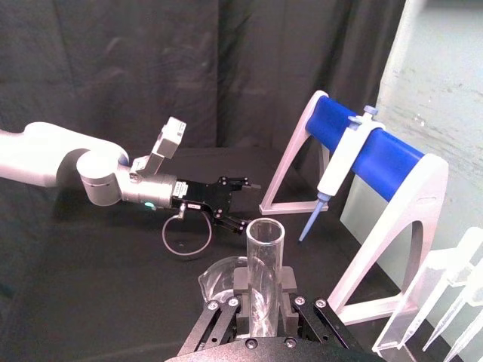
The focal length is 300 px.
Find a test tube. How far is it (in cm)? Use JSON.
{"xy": [266, 233], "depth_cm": 13.8}
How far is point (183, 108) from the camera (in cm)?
85.0
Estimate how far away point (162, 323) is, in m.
0.42
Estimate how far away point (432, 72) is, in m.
0.74
